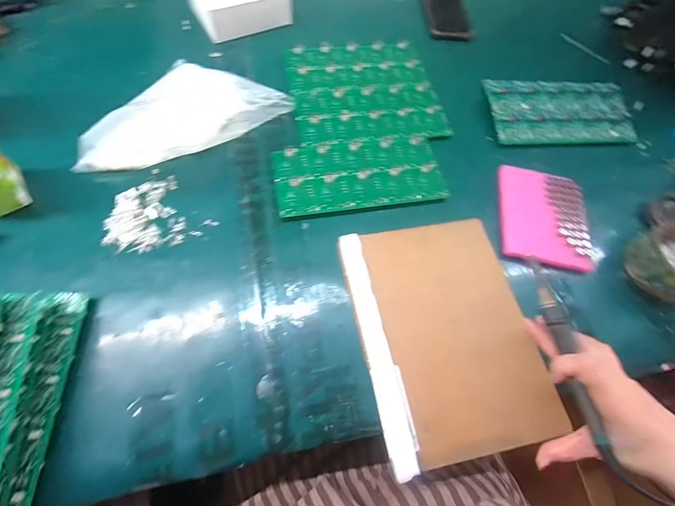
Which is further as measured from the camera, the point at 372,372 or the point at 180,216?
the point at 180,216

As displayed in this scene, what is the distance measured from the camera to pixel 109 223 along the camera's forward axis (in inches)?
15.18

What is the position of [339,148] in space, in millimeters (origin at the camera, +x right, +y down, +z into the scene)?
(1, -146, 460)

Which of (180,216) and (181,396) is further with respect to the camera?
(180,216)

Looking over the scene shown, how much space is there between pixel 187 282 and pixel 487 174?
427mm

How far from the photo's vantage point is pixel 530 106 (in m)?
0.500

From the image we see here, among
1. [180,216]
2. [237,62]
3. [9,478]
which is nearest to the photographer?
[9,478]

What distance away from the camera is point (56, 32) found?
1.686ft

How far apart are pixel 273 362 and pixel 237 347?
1.67 inches

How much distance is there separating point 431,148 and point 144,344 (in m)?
0.443

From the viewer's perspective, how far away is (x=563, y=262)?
419 mm

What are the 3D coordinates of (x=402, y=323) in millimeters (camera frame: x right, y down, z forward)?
(74, 81, 374)

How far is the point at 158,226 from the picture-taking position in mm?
395

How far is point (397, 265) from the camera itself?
0.396 metres

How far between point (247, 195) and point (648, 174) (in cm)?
57.1

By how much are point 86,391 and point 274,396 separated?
0.181m

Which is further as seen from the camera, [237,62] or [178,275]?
[237,62]

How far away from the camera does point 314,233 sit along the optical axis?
1.351ft

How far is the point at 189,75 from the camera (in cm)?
45.6

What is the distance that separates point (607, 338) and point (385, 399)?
0.285 metres

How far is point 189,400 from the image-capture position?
319 millimetres

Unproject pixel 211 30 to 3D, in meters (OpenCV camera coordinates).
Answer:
(-0.212, -0.373, 0.545)

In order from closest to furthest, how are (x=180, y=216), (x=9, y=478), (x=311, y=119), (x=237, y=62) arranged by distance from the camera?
1. (x=9, y=478)
2. (x=180, y=216)
3. (x=311, y=119)
4. (x=237, y=62)
